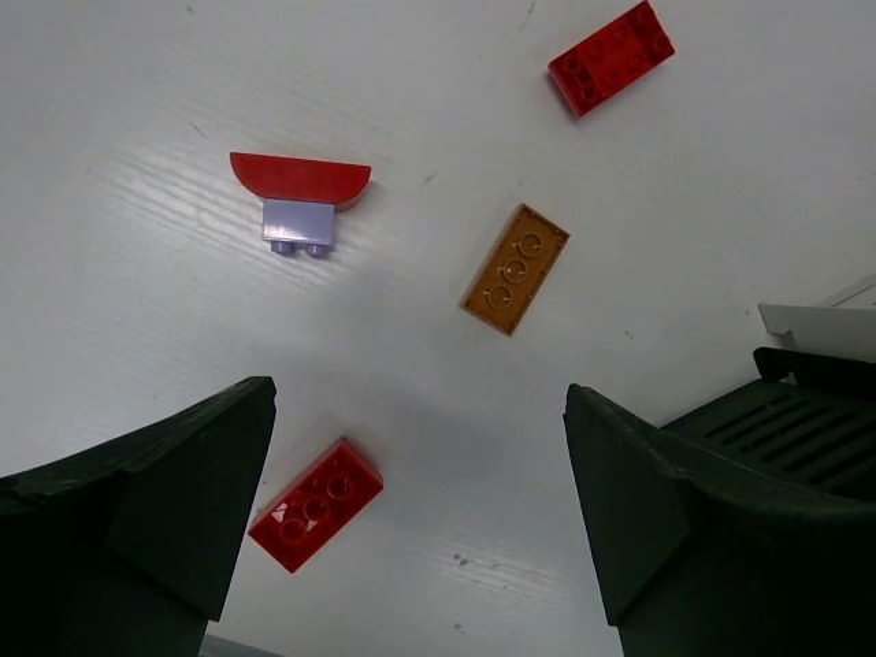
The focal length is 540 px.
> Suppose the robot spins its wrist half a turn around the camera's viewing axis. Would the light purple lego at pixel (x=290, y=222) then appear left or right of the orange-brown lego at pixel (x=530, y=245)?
right
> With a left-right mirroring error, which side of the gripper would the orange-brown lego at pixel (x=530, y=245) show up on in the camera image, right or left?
left
